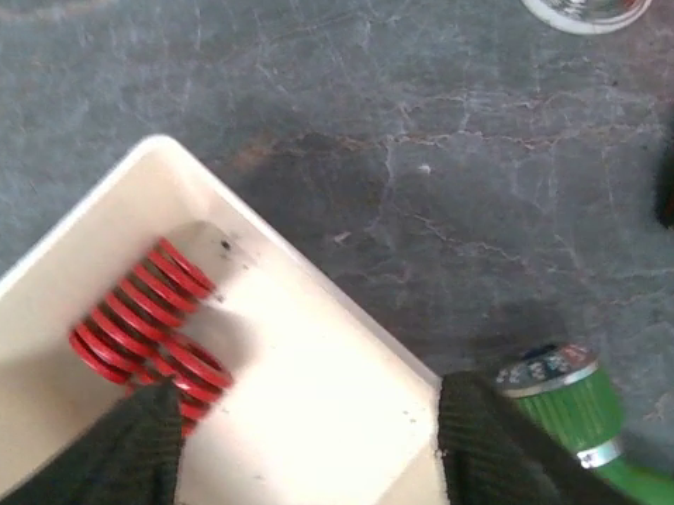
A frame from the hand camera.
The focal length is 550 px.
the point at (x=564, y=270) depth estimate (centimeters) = 23
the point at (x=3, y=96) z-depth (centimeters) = 24
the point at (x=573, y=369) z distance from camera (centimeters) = 19
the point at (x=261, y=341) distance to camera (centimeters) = 22
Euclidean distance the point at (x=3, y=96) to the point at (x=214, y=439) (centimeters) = 18
